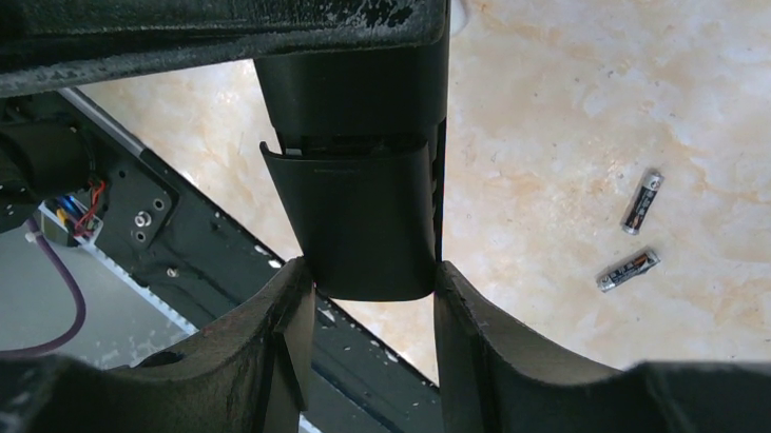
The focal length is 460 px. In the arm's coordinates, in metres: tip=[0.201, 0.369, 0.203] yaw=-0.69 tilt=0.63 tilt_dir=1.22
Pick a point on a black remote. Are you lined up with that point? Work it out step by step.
Black remote: pixel (365, 212)
Spot straight below the gripper: (374, 266)
Gap right in the image ~ 0.006 m
Gap up in the image ~ 0.028 m
Image right, in the arm's axes = (cos(yaw), sin(yaw)) = (cos(-0.69), sin(-0.69)) = (0.771, -0.637)
Image up, in the arm's axes = (-sin(yaw), cos(yaw)) = (0.637, 0.771)
Move = gap right * image right + gap up * image up = 0.006 * (0.771, -0.637) + 0.028 * (0.637, 0.771) = (0.022, 0.018) m
New position = tip + move = (0.201, 0.369) + (0.022, 0.018) = (0.223, 0.387) m
Distance to move = sqrt(0.022**2 + 0.018**2) = 0.028 m
Lined up (within 0.02 m)? 0.028 >= 0.02, so no
